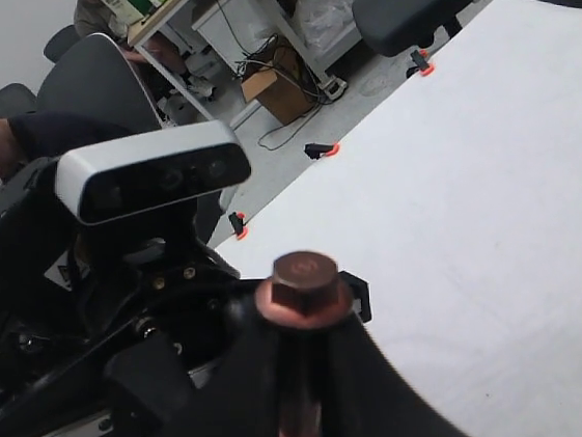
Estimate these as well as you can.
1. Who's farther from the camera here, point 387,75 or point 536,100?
point 387,75
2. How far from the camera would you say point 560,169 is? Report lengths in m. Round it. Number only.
0.4
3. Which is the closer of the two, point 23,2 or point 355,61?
point 355,61
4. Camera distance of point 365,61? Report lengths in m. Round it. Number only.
2.5
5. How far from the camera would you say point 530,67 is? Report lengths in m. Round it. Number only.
0.5
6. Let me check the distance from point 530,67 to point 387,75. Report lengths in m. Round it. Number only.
1.8
